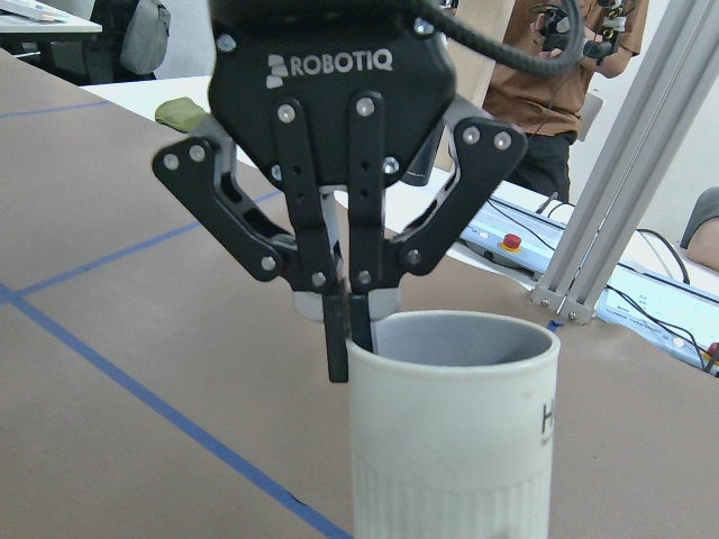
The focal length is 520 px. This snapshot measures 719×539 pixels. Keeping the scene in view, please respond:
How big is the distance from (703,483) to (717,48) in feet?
1.177

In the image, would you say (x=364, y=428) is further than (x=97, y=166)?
No

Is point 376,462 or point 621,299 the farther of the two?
point 621,299

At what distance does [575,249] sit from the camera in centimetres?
56.0

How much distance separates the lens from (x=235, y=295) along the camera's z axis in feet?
1.647

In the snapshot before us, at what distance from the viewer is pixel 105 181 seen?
2.120 ft

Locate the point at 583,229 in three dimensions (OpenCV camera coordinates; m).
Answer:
(0.236, -0.040, 0.547)

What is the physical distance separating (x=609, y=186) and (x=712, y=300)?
527 millimetres

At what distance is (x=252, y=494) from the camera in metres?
0.330

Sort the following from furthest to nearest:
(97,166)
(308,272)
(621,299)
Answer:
(621,299)
(97,166)
(308,272)

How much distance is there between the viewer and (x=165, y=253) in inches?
21.29

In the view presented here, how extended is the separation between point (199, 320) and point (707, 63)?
1.609 ft

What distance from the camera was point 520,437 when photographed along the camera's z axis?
0.149m

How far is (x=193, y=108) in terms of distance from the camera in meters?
1.151

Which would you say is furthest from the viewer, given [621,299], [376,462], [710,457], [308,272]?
[621,299]

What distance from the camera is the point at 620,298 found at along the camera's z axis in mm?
816

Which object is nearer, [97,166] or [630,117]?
[630,117]

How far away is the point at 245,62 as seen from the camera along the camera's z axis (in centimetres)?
16.1

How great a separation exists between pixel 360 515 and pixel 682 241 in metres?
1.236

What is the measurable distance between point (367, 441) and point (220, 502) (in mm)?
205

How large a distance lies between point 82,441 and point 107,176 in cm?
41.6

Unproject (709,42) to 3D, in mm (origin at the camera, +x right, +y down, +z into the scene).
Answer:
(292, -188, 430)

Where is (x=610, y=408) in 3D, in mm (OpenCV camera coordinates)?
(230, 129, 475)
